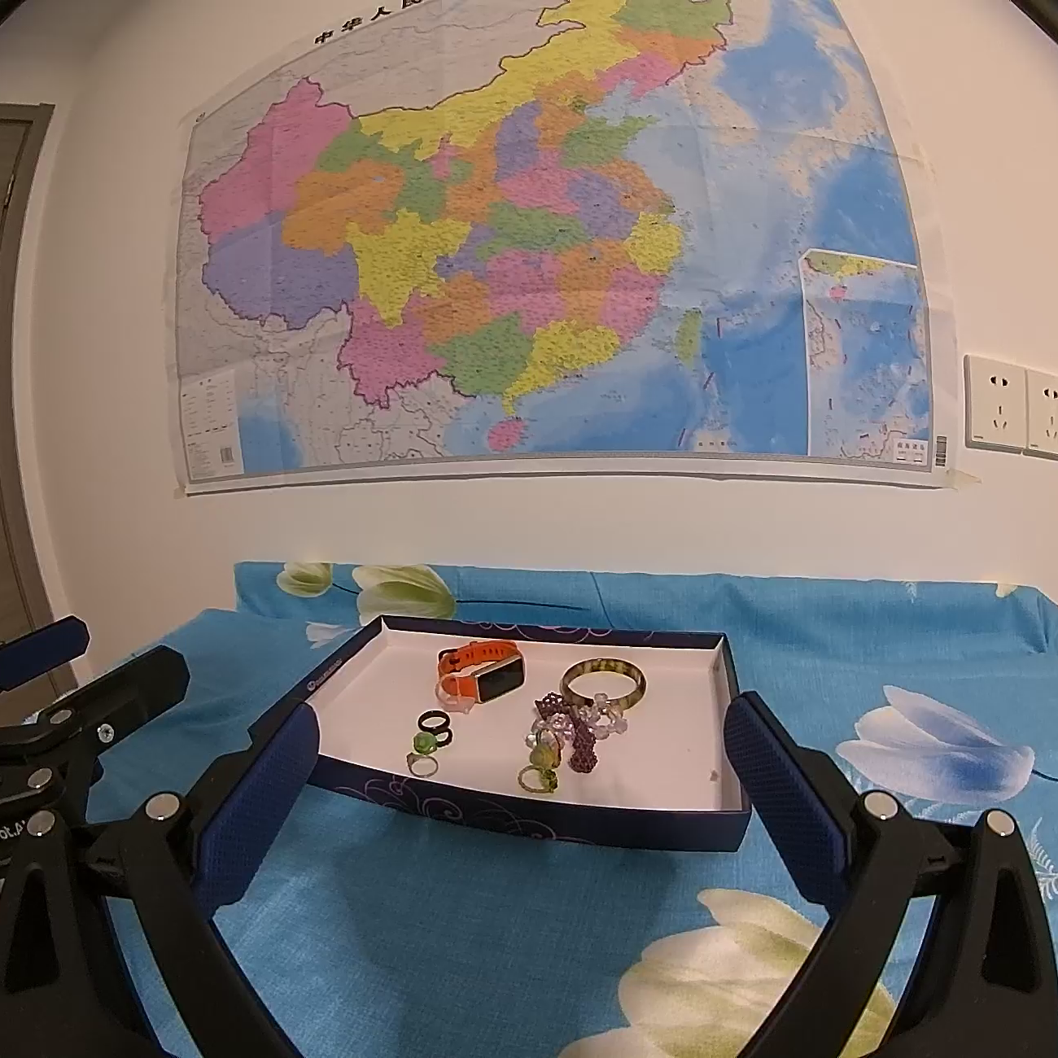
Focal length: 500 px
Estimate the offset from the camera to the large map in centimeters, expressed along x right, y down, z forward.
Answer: (-1.7, -30.5, 38.8)
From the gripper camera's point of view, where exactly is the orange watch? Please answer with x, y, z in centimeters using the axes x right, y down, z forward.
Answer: (-1.4, 8.3, 35.5)
